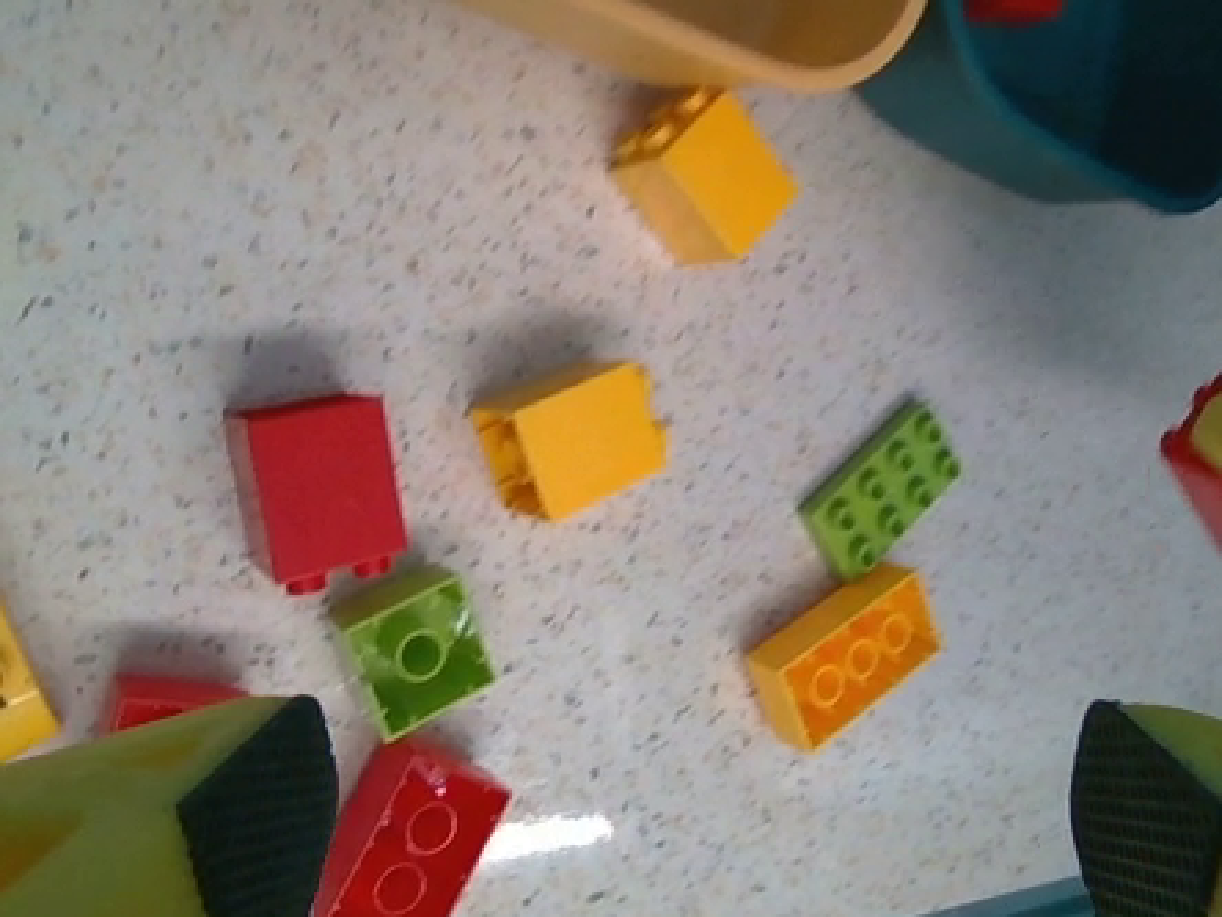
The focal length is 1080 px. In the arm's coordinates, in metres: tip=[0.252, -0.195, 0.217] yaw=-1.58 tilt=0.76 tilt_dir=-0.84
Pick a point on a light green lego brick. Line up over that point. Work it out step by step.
Light green lego brick: at (868, 502)
Going straight down, the gripper lands at: (257, 519)
Gap right in the image ≈ 0.200 m
Gap up in the image ≈ -0.011 m
Image right, in the arm's axes = (cos(yaw), sin(yaw)) = (cos(-1.58), sin(-1.58)) = (-0.009, -1.000)
Image up, in the arm's axes = (-sin(yaw), cos(yaw)) = (1.000, -0.009)
Move = gap right × image right + gap up × image up = 0.200 × (-0.009, -1.000) + (-0.011) × (1.000, -0.009) = (-0.013, -0.200) m
Target = tip + move = (0.252, -0.195) + (-0.013, -0.200) = (0.239, -0.395) m
Distance to move = √((-0.013)² + (-0.200)²) = 0.200 m
Already lined up (within 0.02 m)? 0.200 ≥ 0.02, so no
